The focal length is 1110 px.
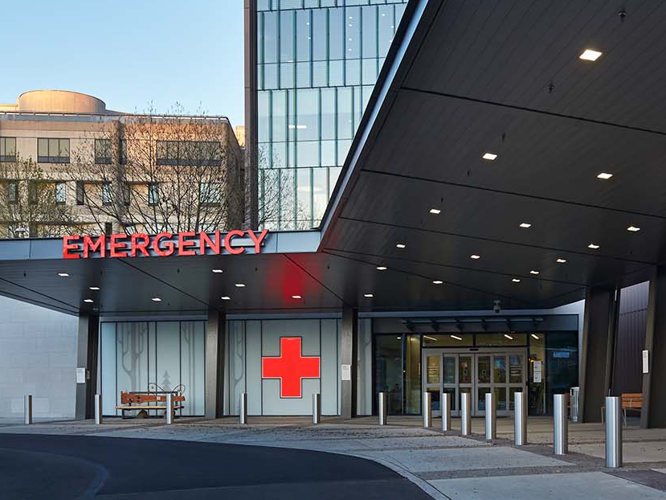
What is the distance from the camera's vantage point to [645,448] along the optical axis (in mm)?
19615

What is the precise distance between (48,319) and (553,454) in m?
27.1

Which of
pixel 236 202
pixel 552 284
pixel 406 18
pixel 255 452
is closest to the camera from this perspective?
pixel 406 18

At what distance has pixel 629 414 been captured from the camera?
3590 centimetres

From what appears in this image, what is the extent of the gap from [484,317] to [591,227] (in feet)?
58.5

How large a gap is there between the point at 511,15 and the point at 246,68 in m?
57.3

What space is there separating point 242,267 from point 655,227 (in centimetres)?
1059

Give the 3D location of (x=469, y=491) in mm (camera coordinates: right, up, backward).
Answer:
(1659, -2925, -13441)

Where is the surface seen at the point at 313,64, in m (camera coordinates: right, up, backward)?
(-1.07, 10.67, -64.30)

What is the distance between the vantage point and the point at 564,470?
619 inches

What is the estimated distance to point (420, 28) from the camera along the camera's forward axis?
10740mm

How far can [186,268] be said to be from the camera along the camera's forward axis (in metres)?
28.1

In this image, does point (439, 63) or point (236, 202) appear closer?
point (439, 63)

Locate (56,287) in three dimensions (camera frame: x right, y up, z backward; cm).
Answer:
(-784, -105, -3322)

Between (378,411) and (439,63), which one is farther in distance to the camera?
(378,411)

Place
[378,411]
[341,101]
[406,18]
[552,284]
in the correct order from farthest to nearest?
[341,101]
[378,411]
[552,284]
[406,18]

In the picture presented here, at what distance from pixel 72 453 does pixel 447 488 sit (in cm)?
1131

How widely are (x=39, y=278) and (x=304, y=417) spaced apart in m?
11.8

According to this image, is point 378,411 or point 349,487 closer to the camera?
point 349,487

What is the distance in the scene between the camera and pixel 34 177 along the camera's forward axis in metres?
59.7

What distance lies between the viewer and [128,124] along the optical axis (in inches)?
2040

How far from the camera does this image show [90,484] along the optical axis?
1658 cm

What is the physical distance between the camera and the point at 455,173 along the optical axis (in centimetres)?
1726
